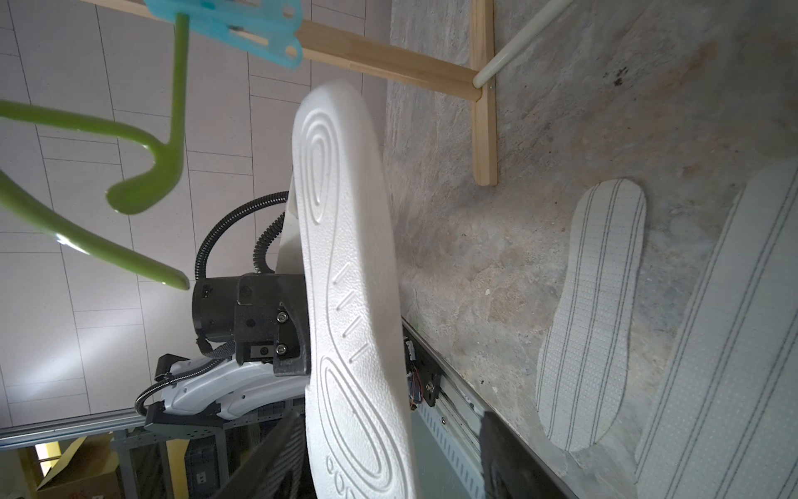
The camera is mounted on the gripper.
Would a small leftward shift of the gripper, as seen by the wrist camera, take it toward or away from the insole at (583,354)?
away from
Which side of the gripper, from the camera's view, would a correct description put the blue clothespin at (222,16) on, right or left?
left
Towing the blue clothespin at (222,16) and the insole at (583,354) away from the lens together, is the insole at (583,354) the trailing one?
no
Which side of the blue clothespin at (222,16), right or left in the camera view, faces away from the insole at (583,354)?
left
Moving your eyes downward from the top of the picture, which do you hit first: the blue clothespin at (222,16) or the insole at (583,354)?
the blue clothespin
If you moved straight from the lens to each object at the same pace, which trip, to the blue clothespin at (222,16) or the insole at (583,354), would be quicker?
the blue clothespin
